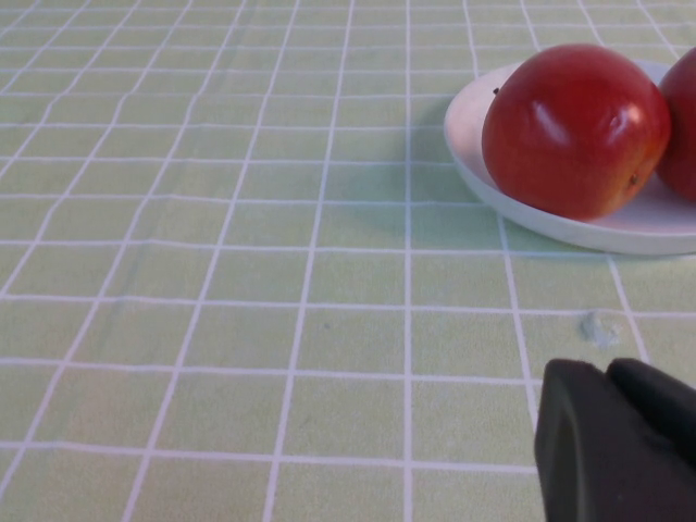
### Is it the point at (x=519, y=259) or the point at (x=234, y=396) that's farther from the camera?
The point at (x=519, y=259)

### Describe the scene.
A pale green surface with a grid pattern fills most of the view. At the upper right, a shallow dish holds round red fruit that look like apples, partly cut off by the photo's edge. Dark gripper fingers show at the lower right.

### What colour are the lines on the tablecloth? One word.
White

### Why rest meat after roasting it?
Resting lets the juices settle back through the meat, so it stays moist when sliced.

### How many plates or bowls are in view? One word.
One

